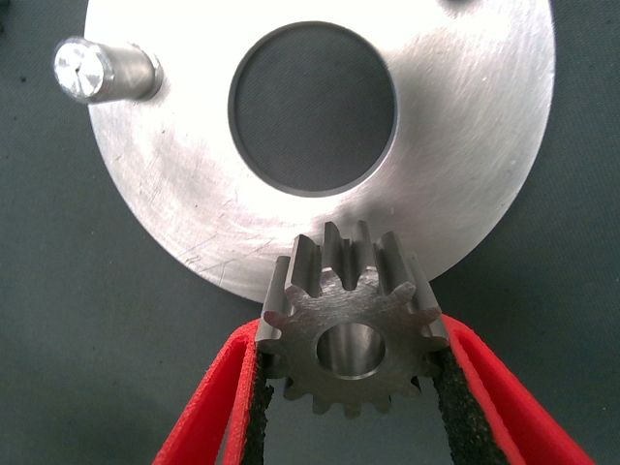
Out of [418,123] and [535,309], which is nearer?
[418,123]

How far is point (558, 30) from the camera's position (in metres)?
0.10

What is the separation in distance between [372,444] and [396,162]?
133mm

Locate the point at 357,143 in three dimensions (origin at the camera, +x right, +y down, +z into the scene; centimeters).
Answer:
(1.4, -2.9, 11.5)

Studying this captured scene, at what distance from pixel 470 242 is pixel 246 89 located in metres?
0.09

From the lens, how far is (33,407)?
0.17 metres

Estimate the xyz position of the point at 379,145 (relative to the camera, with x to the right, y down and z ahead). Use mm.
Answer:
(20, -29, 114)

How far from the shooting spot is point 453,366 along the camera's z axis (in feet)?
0.25

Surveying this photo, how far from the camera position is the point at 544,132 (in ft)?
0.36

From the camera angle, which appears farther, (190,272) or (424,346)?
(190,272)

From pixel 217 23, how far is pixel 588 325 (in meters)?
0.17

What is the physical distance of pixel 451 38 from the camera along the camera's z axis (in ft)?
0.32

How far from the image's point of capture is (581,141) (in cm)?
11.2

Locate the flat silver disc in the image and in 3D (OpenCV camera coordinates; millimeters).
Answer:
(465,144), at (45, -28, 110)

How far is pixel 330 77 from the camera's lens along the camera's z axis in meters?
0.11

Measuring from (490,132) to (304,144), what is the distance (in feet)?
0.18

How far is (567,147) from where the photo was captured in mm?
113

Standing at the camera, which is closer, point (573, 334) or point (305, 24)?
point (305, 24)
